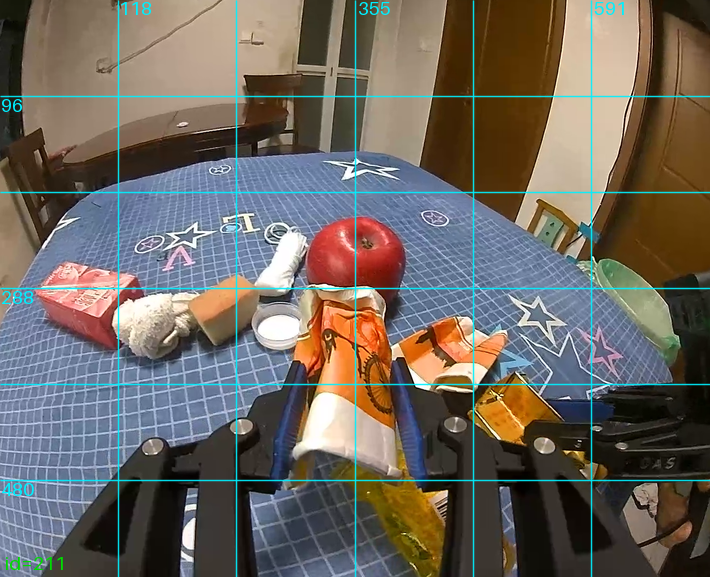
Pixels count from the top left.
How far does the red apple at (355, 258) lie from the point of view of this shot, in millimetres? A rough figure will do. 208mm.
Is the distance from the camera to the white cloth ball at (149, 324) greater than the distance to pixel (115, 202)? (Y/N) N.
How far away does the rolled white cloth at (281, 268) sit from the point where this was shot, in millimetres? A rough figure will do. 252mm.
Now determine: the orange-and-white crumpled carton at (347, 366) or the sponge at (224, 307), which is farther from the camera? The sponge.
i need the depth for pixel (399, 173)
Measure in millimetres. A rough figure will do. 550mm.
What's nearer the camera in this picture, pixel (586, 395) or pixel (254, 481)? Pixel (254, 481).
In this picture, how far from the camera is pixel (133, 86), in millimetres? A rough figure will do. 1227mm.
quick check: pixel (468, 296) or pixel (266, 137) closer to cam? Pixel (468, 296).
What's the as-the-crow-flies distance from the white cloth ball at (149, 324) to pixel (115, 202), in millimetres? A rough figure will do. 382mm.
